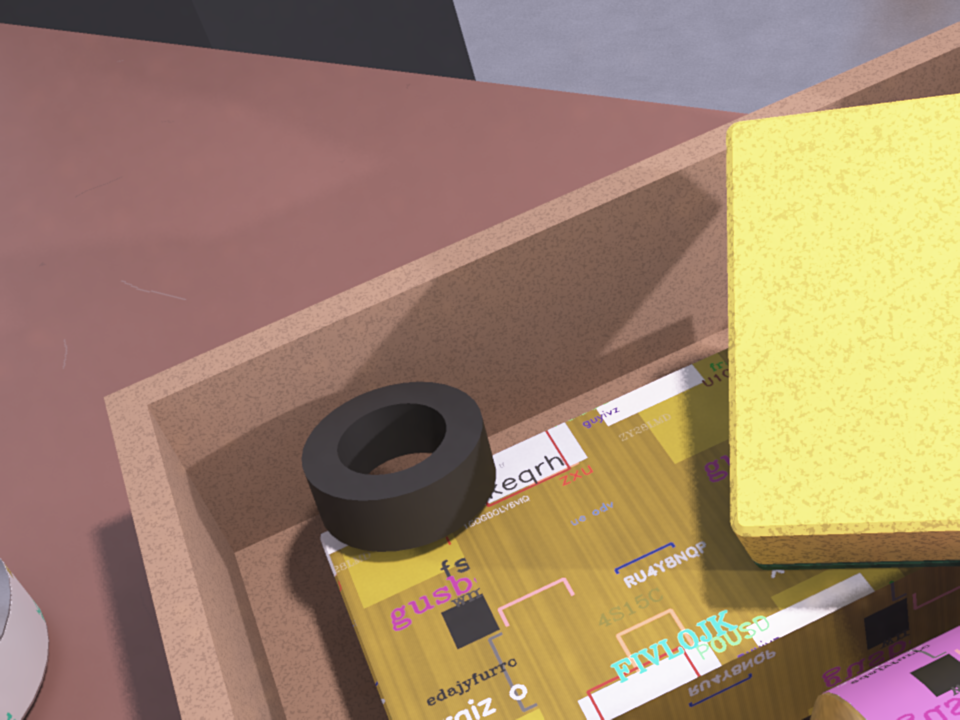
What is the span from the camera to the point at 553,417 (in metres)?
0.462

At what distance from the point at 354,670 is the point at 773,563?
0.444ft

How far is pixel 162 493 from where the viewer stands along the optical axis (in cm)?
37.7

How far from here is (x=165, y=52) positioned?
720 millimetres

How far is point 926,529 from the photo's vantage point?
1.005 feet

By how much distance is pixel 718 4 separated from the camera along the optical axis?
7.659 feet

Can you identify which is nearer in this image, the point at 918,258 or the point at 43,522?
the point at 918,258

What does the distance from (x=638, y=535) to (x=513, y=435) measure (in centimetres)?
10.0

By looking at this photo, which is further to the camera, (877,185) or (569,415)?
(569,415)

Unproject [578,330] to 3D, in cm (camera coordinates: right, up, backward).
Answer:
(3.2, 1.0, -44.8)

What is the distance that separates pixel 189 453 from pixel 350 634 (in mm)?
74

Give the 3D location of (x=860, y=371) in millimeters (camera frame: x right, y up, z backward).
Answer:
(89, -3, -323)

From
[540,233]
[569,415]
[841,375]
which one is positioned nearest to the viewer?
[841,375]

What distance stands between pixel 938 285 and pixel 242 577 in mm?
238

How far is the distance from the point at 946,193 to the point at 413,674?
179 millimetres

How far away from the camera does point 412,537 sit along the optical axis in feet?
1.237

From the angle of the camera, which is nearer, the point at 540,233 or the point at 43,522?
the point at 540,233

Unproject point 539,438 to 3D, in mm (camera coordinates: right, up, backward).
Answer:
(18, -23, -405)

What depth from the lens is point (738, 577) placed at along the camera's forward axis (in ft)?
1.150

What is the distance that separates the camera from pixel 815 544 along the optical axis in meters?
0.323

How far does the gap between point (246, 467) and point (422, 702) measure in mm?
117

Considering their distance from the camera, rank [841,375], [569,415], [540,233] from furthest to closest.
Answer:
1. [569,415]
2. [540,233]
3. [841,375]

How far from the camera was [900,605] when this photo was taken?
1.131ft
